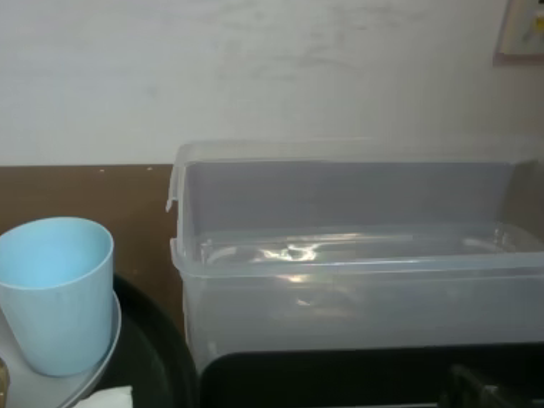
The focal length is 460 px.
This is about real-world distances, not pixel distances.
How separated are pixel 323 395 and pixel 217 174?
20.2 cm

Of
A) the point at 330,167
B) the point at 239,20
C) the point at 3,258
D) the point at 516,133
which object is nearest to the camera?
the point at 3,258

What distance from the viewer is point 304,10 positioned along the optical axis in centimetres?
55.4

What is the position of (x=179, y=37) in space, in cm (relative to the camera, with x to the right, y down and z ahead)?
(-11.2, -19.9, 55.0)

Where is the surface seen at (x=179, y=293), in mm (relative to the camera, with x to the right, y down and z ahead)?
(-79, 76, 385)

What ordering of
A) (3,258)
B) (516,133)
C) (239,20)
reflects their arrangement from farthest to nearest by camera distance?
(516,133)
(239,20)
(3,258)

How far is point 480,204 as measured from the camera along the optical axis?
46.7cm

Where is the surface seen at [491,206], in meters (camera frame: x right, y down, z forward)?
(0.207, 0.003, 0.470)

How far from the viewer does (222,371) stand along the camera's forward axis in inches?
10.49

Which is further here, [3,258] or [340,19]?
[340,19]

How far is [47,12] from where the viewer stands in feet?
1.700

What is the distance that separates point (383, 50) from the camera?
58.8cm

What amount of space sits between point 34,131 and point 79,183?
100 mm

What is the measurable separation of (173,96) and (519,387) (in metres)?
0.466

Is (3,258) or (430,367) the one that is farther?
(430,367)

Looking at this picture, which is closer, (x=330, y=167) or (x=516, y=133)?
(x=330, y=167)

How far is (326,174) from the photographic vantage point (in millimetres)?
426

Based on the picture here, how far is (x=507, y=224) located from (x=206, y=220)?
0.947 feet

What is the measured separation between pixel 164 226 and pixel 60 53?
259mm

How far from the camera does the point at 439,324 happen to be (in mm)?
289

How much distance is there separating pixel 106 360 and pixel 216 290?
0.094 meters

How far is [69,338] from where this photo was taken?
0.263 m

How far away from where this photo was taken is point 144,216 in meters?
0.496
